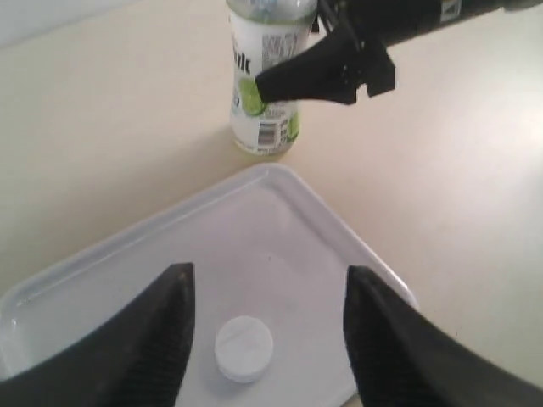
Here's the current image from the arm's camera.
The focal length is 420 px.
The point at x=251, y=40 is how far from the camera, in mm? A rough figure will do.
about 286 mm
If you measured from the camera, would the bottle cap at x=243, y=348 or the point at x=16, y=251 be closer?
the bottle cap at x=243, y=348
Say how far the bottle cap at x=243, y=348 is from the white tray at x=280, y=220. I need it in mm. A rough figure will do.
about 105 mm
